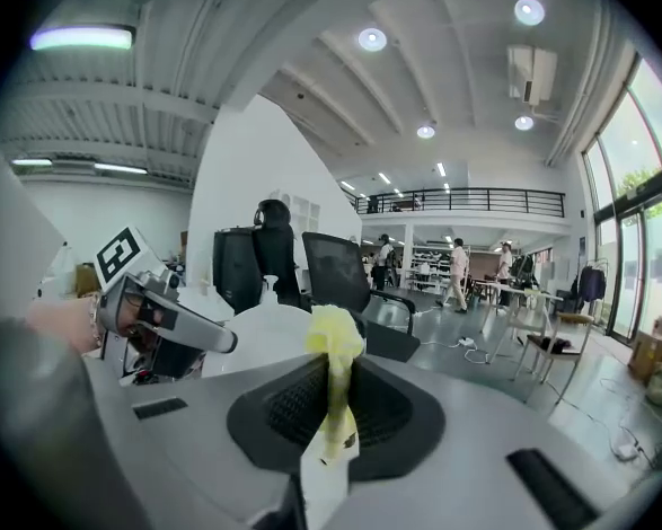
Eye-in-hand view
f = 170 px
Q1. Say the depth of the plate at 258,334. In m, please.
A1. about 0.166 metres

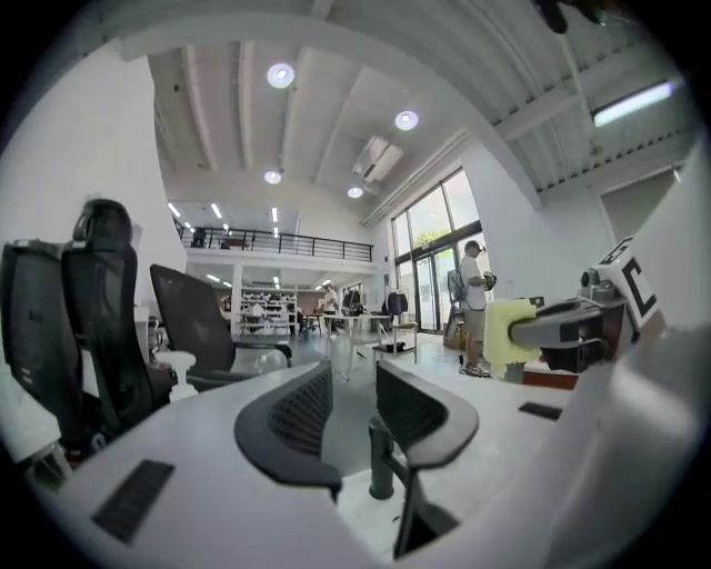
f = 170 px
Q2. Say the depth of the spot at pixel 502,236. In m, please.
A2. about 2.567 metres

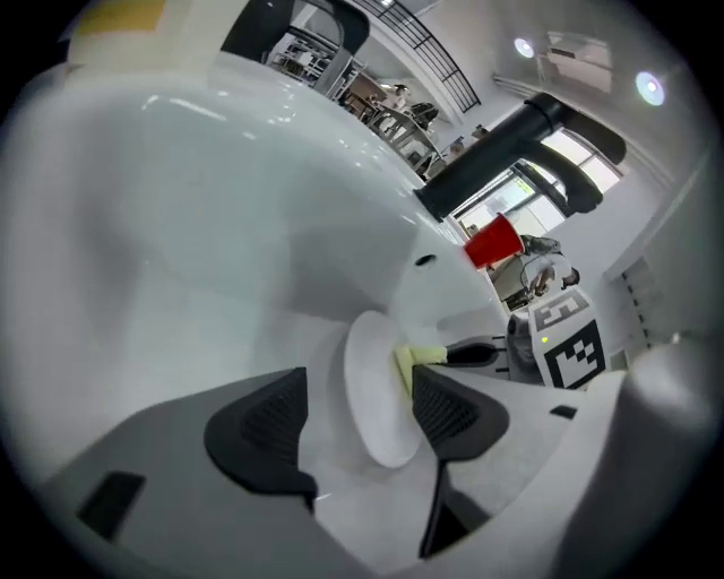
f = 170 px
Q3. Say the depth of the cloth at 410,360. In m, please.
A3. about 0.184 metres

